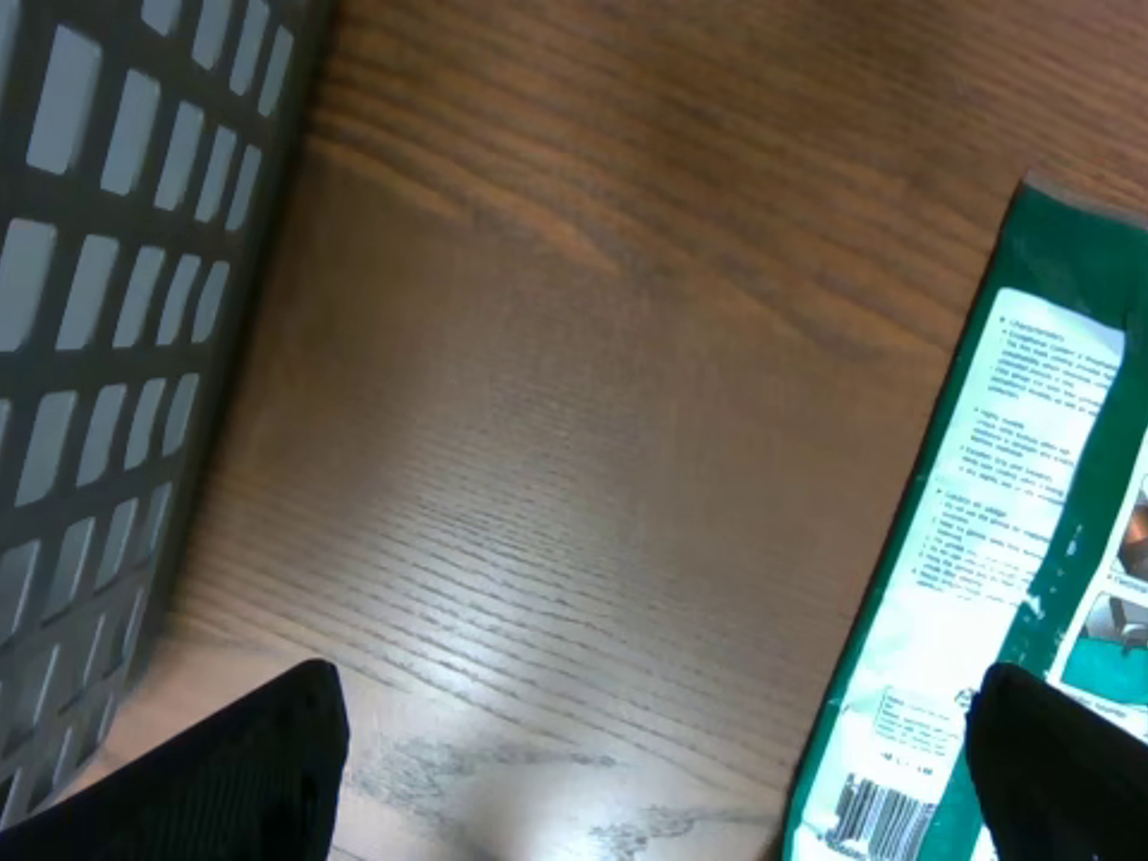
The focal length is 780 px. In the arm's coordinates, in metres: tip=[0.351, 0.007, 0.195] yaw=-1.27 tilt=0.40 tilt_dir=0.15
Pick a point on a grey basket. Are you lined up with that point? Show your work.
Grey basket: at (89, 118)
Spot straight below the gripper: (616, 484)
Error right in the picture ≈ -0.107 m
Error up in the picture ≈ 0.091 m
Picture right, in the arm's axes = (cos(yaw), sin(yaw)) = (cos(-1.27), sin(-1.27)) = (0.296, -0.955)
Picture up, in the arm's axes = (-sin(yaw), cos(yaw)) = (0.955, 0.296)
Move = error right × picture right + error up × picture up = -0.107 × (0.296, -0.955) + 0.091 × (0.955, 0.296) = (0.055, 0.129) m
Target = tip + move = (0.351, 0.007) + (0.055, 0.129) = (0.406, 0.136) m
Distance to move = √(0.055² + 0.129²) = 0.140 m
Lined up (within 0.02 m)? 0.140 ≥ 0.02, so no
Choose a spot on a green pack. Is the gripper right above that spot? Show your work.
Green pack: at (1132, 369)
Spot straight below the gripper: (616, 484)
Error right in the picture ≈ 0.193 m
Error up in the picture ≈ 0.046 m
Picture right, in the arm's axes = (cos(yaw), sin(yaw)) = (cos(-1.27), sin(-1.27)) = (0.296, -0.955)
Picture up, in the arm's axes = (-sin(yaw), cos(yaw)) = (0.955, 0.296)
Move = error right × picture right + error up × picture up = 0.193 × (0.296, -0.955) + 0.046 × (0.955, 0.296) = (0.101, -0.171) m
Target = tip + move = (0.351, 0.007) + (0.101, -0.171) = (0.452, -0.164) m
Distance to move = √(0.101² + (-0.171)²) = 0.199 m
Lined up (within 0.02 m)? 0.199 ≥ 0.02, so no
